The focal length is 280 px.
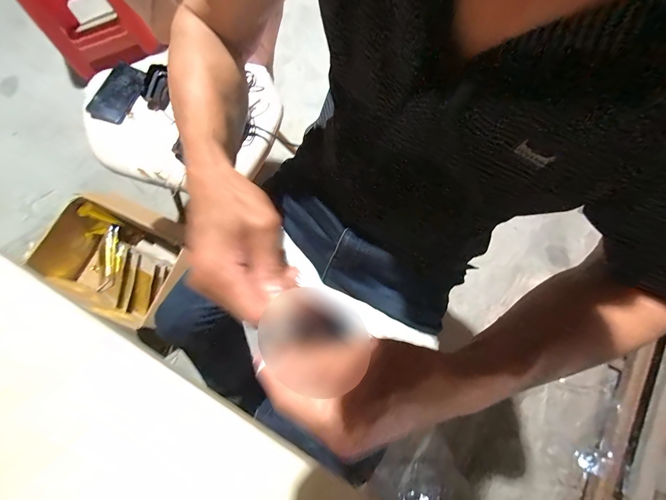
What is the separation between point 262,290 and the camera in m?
0.199

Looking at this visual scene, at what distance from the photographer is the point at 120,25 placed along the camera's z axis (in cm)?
117.7

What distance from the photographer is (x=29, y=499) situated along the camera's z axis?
33.8 centimetres

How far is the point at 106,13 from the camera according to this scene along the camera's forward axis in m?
1.394

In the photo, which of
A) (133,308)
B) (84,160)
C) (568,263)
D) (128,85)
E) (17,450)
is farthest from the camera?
(84,160)

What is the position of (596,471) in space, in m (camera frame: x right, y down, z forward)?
(0.841, 0.705, 0.904)

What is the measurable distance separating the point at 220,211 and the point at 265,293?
67mm

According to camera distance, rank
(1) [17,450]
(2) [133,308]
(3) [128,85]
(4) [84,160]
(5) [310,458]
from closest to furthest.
(5) [310,458] < (1) [17,450] < (3) [128,85] < (2) [133,308] < (4) [84,160]

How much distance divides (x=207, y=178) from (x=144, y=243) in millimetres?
974

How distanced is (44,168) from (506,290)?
1.877 meters

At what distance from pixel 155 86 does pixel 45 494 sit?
785 mm

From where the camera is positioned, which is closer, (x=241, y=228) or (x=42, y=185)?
(x=241, y=228)

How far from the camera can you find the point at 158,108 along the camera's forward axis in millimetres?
688

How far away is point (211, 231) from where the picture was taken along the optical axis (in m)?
0.193

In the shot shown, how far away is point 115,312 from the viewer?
2.905 feet

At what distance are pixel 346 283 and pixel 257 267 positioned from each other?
10.04 inches

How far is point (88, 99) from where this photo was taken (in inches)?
26.29

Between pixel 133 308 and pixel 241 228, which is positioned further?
pixel 133 308

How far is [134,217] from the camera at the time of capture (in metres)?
1.034

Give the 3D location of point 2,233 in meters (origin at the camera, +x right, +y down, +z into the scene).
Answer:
(-1.238, -0.061, 1.064)

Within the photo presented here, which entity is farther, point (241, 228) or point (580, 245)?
point (580, 245)

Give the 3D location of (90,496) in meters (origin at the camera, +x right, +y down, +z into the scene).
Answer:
(-0.313, 0.318, 0.366)

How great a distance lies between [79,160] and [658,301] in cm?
177.6
